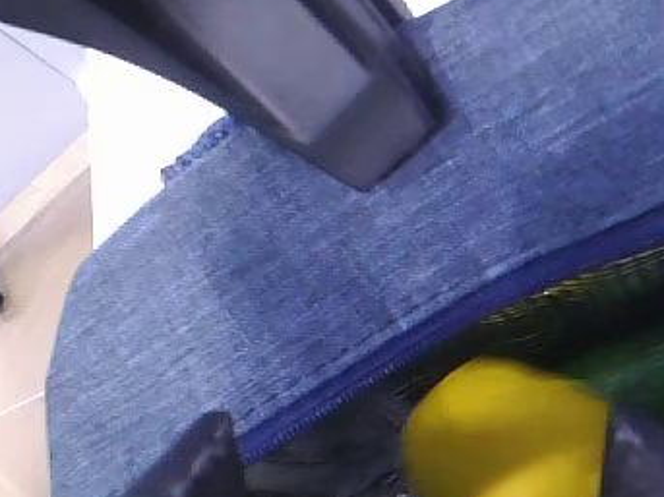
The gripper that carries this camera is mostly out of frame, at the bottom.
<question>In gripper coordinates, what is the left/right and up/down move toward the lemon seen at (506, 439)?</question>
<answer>right: 2.3 cm, down: 5.3 cm</answer>
